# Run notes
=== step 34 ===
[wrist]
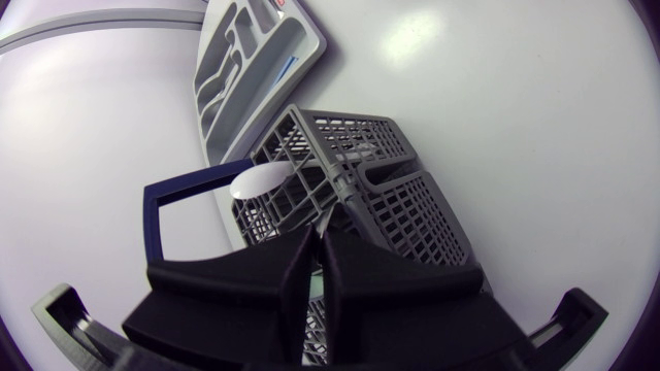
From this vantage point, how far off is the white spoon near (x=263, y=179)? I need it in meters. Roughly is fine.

0.13 m

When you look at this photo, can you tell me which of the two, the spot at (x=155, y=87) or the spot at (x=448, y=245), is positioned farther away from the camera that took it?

the spot at (x=155, y=87)

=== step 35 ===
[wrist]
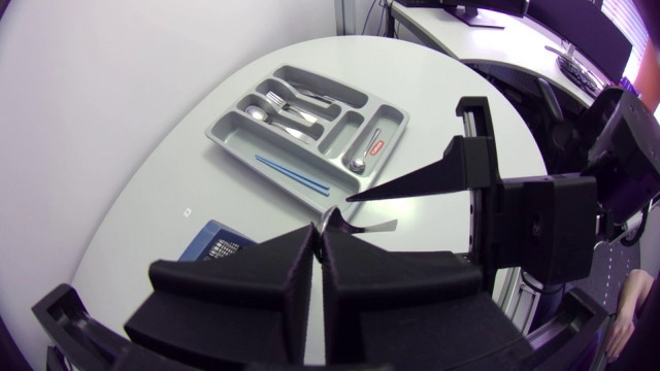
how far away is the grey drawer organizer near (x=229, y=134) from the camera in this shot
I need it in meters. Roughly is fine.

0.52 m

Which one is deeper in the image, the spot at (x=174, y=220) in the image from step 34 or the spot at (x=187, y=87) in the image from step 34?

the spot at (x=187, y=87) in the image from step 34

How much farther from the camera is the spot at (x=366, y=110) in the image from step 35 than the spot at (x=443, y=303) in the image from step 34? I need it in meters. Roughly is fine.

0.43 m

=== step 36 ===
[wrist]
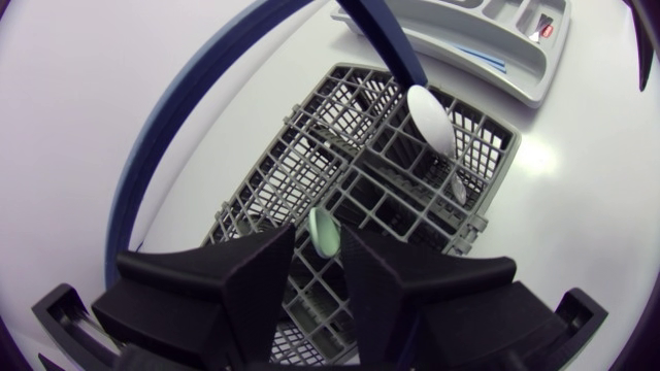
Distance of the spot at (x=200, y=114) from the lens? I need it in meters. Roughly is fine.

0.54 m

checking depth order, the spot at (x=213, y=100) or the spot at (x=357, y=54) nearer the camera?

the spot at (x=357, y=54)

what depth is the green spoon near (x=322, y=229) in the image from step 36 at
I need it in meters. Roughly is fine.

0.10 m

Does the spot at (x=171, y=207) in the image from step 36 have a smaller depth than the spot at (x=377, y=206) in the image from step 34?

no

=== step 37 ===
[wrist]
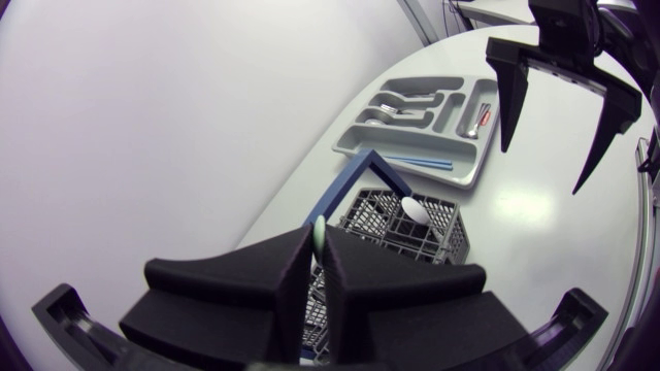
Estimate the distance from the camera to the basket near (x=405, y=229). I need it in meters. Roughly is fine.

0.24 m

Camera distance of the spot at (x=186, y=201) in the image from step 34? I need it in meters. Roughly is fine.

0.59 m

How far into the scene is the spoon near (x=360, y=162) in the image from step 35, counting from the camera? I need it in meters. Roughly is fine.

0.44 m

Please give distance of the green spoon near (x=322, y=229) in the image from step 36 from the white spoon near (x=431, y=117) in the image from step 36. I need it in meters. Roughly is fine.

0.07 m

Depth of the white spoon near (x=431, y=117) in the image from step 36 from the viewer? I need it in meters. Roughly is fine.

0.09 m

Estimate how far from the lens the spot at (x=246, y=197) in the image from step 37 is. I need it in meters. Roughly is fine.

0.71 m

